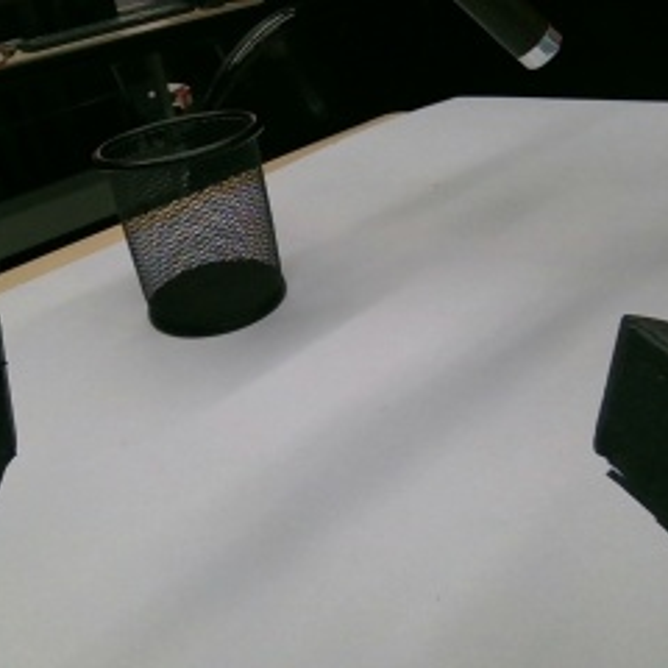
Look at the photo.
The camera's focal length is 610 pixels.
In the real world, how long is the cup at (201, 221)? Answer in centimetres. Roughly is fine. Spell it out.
twelve centimetres
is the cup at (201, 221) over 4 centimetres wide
yes
